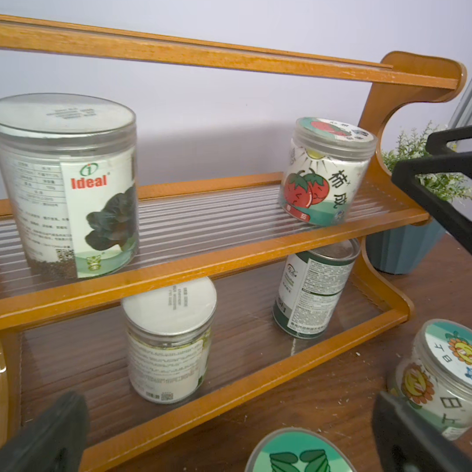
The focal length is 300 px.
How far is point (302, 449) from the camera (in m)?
0.207
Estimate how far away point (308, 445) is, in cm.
21.0
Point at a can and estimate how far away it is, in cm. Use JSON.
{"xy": [317, 269], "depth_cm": 32.1}
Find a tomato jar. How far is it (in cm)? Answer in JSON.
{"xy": [332, 148], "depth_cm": 27.6}
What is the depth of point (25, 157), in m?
0.163
